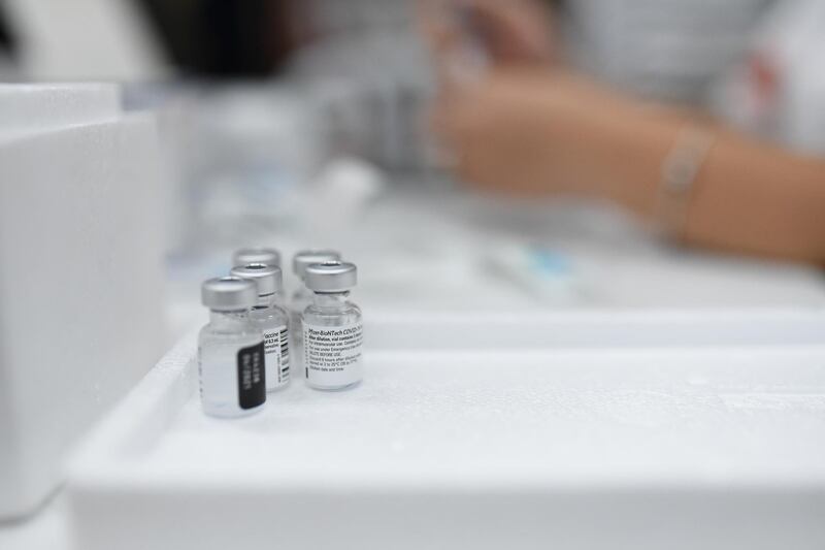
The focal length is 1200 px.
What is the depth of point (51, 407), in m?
0.29
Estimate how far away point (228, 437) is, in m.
0.28
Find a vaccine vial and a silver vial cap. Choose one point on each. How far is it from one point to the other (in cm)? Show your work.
Vaccine vial: at (230, 351), depth ≈ 28.6 cm
Silver vial cap: at (228, 294), depth ≈ 28.5 cm
Offset in the image plane ≈ 1.4 cm
Depth offset = 28.6 − 28.5 = 0.1 cm
Straight-line distance = √(offset in the image plane² + depth offset²) = √(1.4² + 0.1²) = 1.4 cm
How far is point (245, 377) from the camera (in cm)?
29.0
